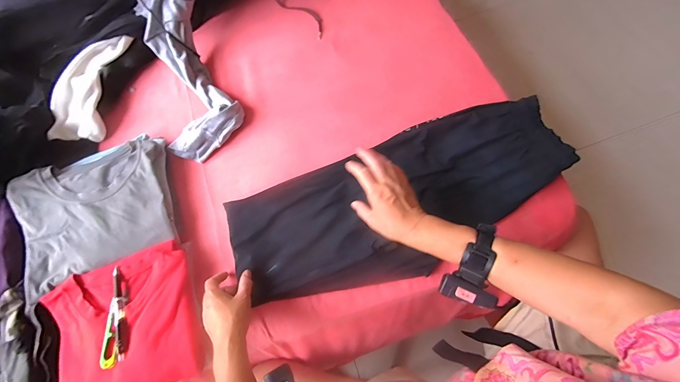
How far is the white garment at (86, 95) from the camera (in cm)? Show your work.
Edges: (102, 40), (73, 140)
Real span ≈ 23.5 cm
Apparent span = sqrt((102 - 73)^2 + (140 - 40)^2) = 104 px
Focal length ≈ 300 px
Depth = focal length * real span / apparent span = 300 * 23.5 / 104 = 67.8 cm
